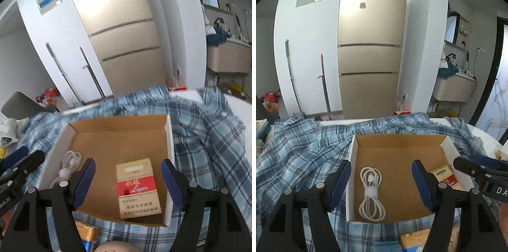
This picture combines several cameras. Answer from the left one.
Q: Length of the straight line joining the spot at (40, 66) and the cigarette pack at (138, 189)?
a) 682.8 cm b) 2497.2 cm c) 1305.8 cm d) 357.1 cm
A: d
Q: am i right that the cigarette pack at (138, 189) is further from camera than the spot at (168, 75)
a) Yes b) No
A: b
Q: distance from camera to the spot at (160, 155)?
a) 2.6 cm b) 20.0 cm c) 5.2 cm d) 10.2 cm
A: b
